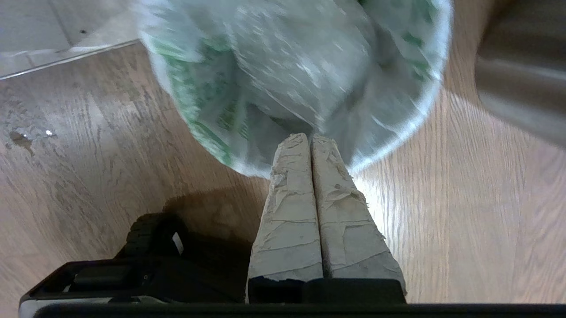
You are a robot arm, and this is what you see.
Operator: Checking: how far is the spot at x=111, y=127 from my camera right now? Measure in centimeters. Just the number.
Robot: 58.6
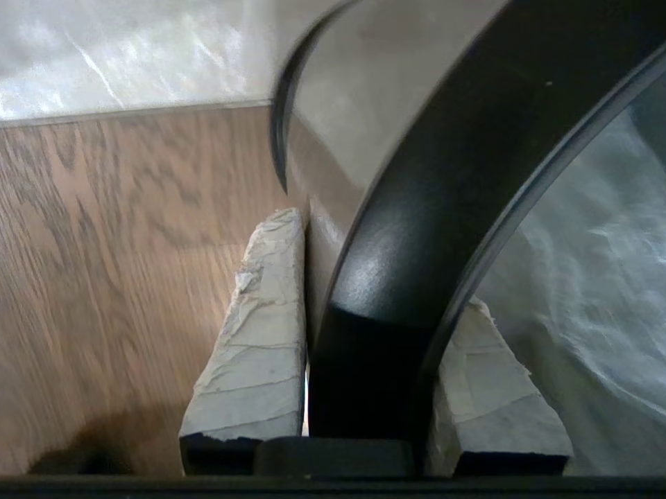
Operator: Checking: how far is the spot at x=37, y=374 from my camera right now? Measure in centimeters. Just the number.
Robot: 46.4
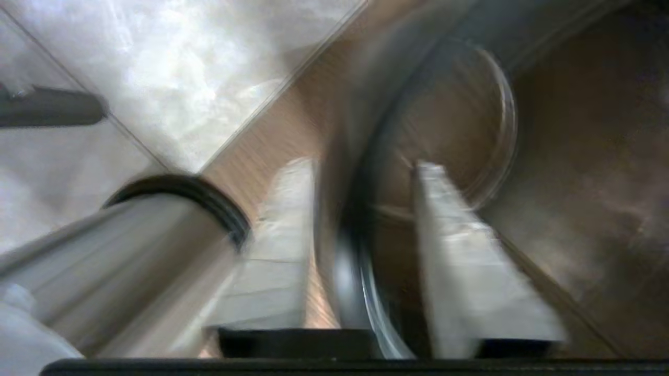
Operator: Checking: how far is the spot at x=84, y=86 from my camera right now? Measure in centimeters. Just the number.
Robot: 42.1
